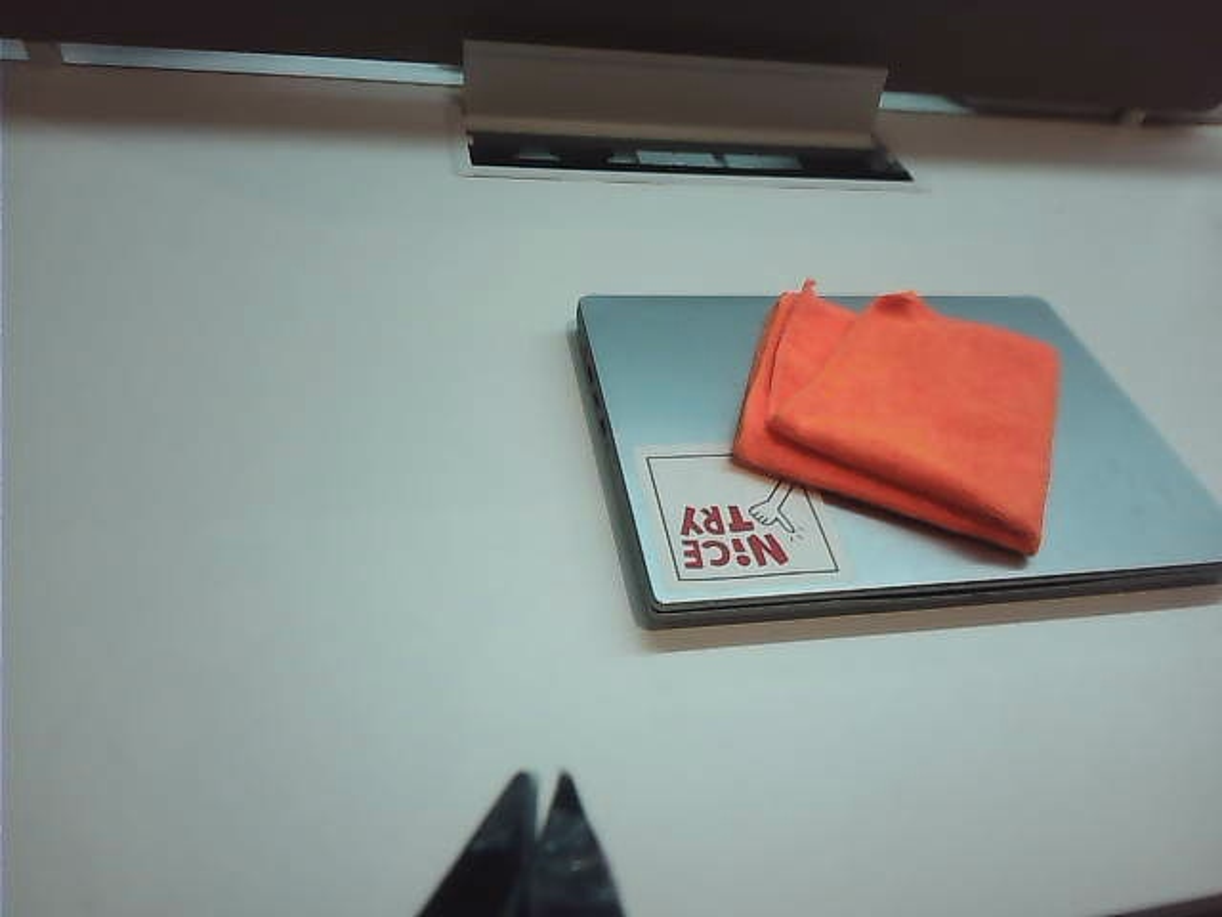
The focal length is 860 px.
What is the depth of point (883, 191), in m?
0.722
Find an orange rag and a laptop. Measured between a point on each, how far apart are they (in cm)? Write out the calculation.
Orange rag: at (905, 409), depth: about 45.9 cm
Laptop: at (728, 543), depth: about 39.7 cm
Difference in the image plane: about 12.0 cm
Depth difference = 45.9 - 39.7 = 6.2 cm
Distance = sqrt(difference in the image plane^2 + depth difference^2) = sqrt(12.0^2 + 6.2^2) = 13.5 cm
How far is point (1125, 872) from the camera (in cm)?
33.4
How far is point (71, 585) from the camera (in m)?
0.358
